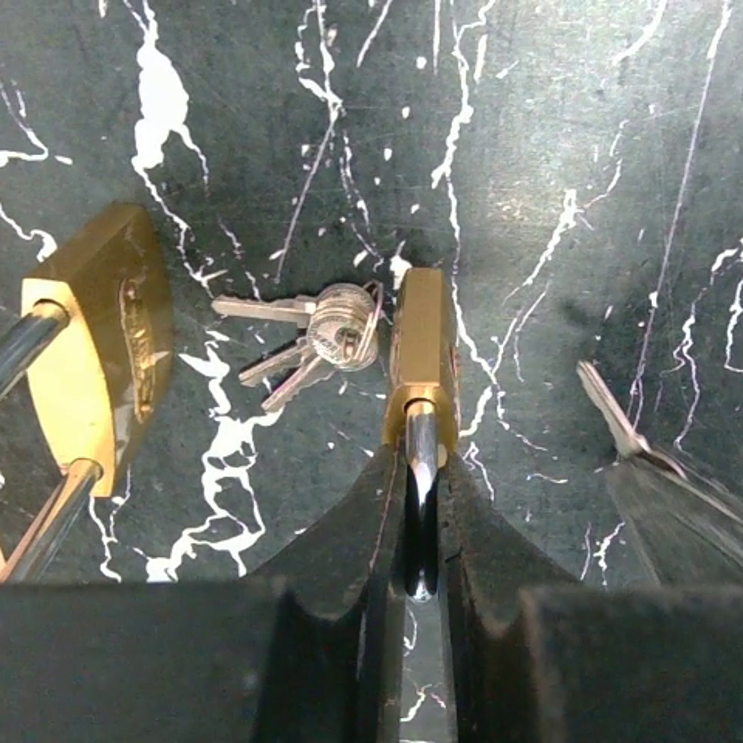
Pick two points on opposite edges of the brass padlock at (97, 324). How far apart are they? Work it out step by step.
True span ≈ 6.3 cm
Edges: (91, 222), (109, 495)
Apparent span = √((109 - 91)² + (495 - 222)²) = 274 px
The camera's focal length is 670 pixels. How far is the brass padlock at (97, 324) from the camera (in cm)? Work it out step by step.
Distance = focal length · true span / apparent span = 670 · 6.3 / 274 = 15.4 cm
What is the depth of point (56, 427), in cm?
14.7
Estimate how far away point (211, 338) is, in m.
0.187
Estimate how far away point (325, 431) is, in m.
0.205
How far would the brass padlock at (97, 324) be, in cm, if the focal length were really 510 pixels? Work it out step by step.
Distance = focal length · true span / apparent span = 510 · 6.3 / 274 = 11.7 cm
